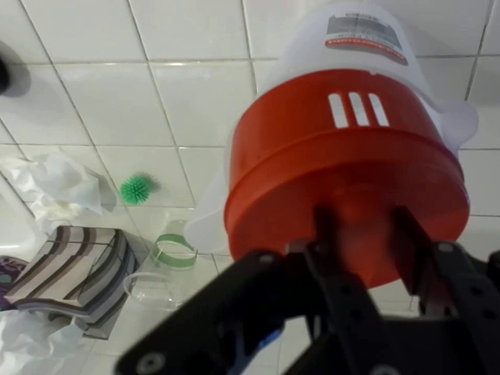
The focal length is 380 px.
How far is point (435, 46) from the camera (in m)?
0.368
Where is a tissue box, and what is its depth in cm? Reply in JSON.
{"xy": [69, 282], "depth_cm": 54.2}
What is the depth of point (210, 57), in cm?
39.9
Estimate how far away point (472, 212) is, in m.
0.508
